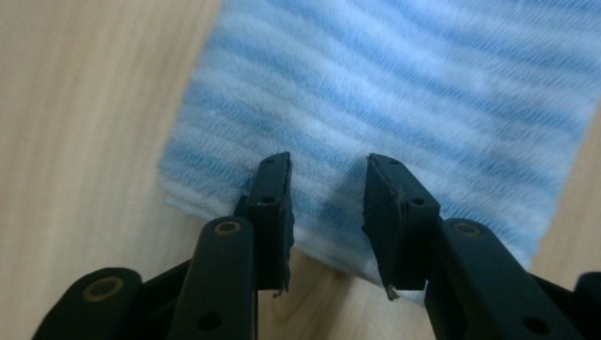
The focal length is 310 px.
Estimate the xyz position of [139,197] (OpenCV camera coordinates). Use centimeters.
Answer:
(-7.0, 1.2, 13.4)

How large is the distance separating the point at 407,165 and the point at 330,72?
44 mm

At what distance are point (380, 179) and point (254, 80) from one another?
0.179 feet

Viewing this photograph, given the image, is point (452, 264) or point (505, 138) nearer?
point (452, 264)

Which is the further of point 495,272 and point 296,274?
point 296,274

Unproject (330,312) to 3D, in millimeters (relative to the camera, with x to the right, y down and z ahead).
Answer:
(13, 61, 132)

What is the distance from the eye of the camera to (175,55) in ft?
0.437

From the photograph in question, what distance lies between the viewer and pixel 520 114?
5.09 inches

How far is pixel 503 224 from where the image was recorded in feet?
0.372

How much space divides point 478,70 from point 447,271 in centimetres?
8.8

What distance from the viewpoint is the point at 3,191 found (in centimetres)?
13.5

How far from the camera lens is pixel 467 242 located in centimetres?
6.6

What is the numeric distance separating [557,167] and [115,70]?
19.2 centimetres

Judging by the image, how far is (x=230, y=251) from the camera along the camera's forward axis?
6.4 centimetres

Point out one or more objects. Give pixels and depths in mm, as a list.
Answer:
- blue-striped cloth (397, 106): 114 mm

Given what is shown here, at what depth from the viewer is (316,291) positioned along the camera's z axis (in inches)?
5.18

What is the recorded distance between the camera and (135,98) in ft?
0.436

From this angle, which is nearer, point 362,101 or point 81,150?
point 362,101
